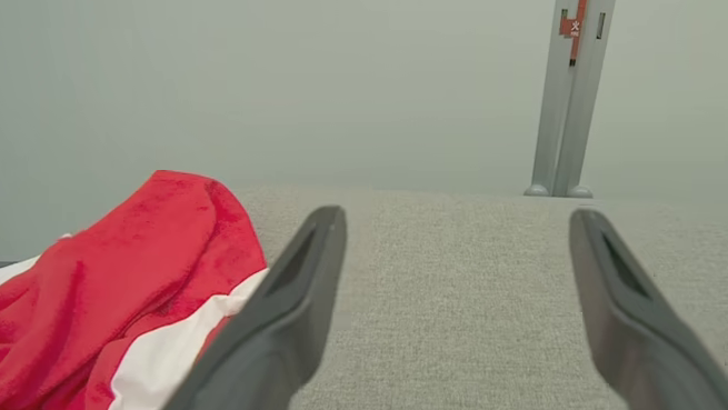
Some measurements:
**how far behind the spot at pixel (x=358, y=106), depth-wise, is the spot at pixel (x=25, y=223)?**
127 mm

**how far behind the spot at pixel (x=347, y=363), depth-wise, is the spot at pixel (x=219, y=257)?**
61 mm

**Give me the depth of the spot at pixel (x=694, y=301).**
328 mm

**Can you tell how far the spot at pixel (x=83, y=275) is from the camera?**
341 mm

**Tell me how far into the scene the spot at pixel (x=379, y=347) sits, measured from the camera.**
309 mm

